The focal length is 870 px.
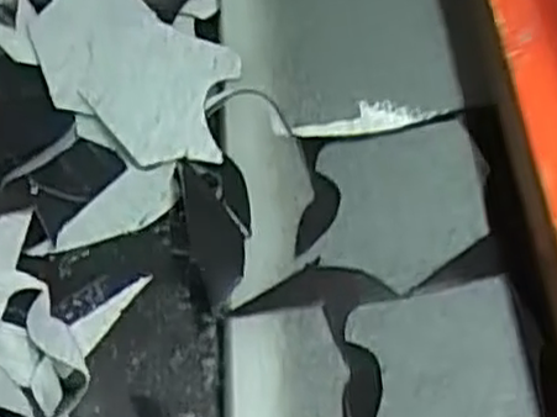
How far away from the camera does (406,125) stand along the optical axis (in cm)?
56.4

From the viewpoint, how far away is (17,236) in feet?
1.592

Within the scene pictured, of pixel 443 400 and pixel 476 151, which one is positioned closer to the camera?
pixel 443 400

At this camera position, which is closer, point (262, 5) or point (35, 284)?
point (35, 284)

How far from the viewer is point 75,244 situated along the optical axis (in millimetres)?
500

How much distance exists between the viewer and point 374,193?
0.535 m

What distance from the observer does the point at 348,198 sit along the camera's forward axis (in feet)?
1.735

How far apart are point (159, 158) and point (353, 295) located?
143mm

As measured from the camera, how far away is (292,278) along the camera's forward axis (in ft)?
1.618

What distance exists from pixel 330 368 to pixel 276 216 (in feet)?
0.312

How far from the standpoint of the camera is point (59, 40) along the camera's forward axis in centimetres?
56.1

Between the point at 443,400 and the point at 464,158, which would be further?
the point at 464,158

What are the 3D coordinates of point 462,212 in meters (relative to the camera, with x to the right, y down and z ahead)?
(0.108, 0.002, 0.534)

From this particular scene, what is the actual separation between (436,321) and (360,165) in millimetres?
106

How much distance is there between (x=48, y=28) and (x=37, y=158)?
0.110m

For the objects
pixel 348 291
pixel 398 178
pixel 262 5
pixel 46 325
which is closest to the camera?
pixel 46 325

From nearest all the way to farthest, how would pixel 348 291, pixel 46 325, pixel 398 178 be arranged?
pixel 46 325
pixel 348 291
pixel 398 178

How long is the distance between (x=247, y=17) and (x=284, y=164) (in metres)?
0.504

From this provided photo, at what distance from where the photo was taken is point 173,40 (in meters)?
0.563

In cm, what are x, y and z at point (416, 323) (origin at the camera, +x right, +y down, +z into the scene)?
(7.5, 6.3, 49.4)

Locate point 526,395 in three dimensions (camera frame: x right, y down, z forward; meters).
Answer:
(0.130, 0.099, 0.482)

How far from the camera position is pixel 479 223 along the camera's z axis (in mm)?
531

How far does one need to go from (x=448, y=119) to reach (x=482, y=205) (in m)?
0.061
